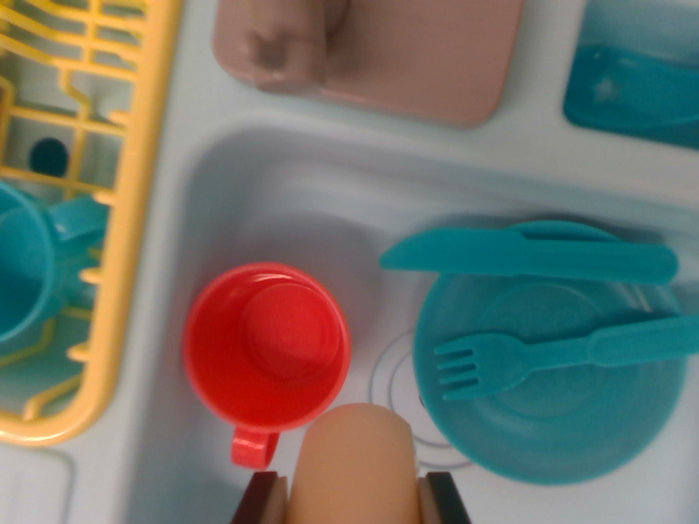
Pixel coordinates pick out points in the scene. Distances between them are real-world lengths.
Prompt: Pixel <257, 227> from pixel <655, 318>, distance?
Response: 6 in.

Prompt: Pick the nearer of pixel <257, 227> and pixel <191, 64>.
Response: Pixel <191, 64>.

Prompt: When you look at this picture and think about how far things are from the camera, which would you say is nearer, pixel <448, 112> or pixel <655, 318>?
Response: Pixel <448, 112>.

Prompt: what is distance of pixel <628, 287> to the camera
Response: 10 in.

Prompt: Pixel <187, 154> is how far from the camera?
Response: 8 in.

